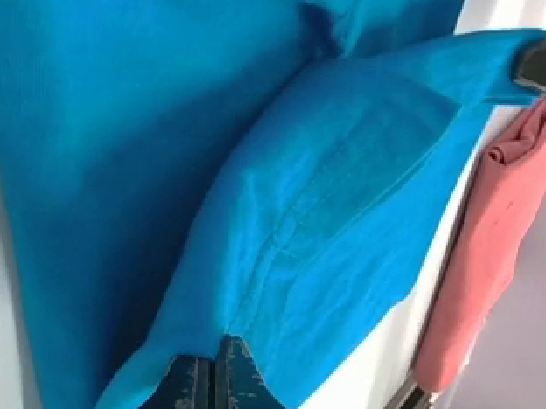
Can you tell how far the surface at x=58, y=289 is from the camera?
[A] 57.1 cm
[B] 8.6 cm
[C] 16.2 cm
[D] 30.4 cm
C
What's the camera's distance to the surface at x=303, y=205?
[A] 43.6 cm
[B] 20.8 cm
B
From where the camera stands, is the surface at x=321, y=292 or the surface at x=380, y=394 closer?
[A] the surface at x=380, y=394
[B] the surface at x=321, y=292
B
